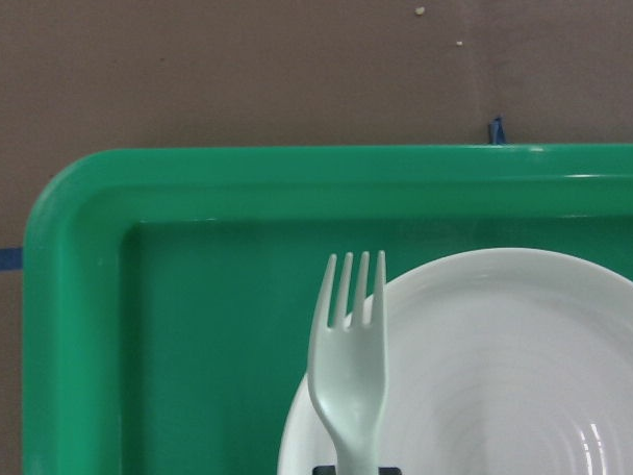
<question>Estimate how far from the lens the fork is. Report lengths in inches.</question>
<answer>about 5.8in</answer>
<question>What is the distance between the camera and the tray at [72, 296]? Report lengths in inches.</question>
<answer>about 7.0in</answer>
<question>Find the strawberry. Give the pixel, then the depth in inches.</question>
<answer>I can't see the strawberry here.</answer>
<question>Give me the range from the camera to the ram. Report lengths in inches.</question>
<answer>No ram in view, so I can't say.</answer>
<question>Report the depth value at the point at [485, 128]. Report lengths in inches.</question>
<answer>about 8.6in</answer>
